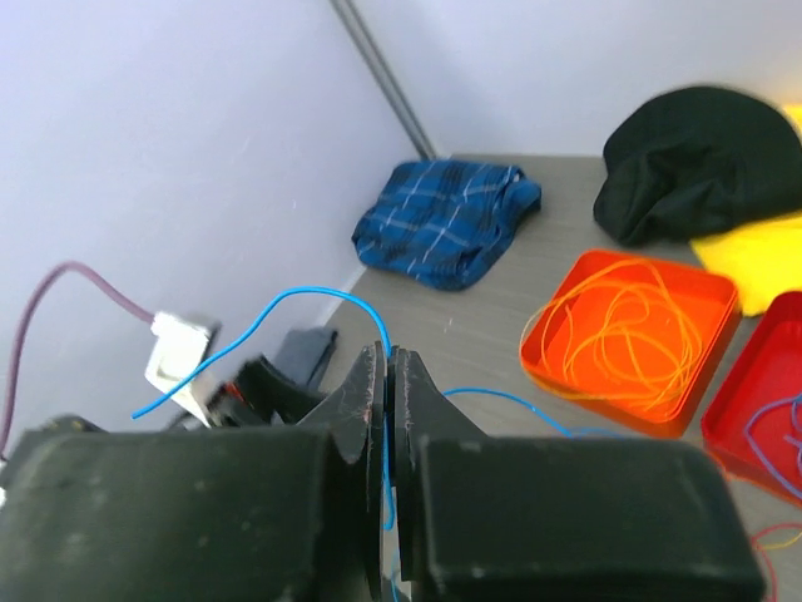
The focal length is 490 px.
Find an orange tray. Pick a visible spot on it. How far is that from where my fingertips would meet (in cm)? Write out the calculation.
Where the fingertips would meet: pixel (393, 359), depth ~ 14.9 cm
Orange tray: pixel (706, 295), depth ~ 56.3 cm
Forward = object depth - fingertip depth = 56.3 - 14.9 = 41.4 cm
Right of the fingertips ~ 35.4 cm
Down from the fingertips ~ -2.4 cm
Distance = sqrt(forward**2 + right**2 + down**2) = sqrt(41.4**2 + 35.4**2 + (-2.4)**2) = 54.5 cm
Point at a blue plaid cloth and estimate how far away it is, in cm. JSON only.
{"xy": [444, 220], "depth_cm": 83.9}
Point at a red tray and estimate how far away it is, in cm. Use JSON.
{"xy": [765, 375], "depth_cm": 49.3}
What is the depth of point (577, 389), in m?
0.526
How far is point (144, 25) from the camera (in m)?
0.651
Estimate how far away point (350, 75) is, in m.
0.886
